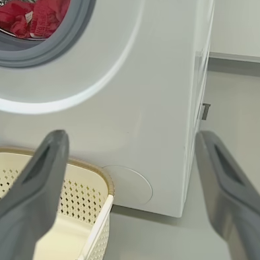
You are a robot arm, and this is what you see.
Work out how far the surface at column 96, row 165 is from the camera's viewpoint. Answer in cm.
54.8 cm
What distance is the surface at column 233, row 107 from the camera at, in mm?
936 mm
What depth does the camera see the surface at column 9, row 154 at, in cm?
56.7 cm
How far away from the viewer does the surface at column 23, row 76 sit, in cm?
49.9 cm
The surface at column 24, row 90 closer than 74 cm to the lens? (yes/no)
yes
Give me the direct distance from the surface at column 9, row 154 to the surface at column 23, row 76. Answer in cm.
15.2 cm
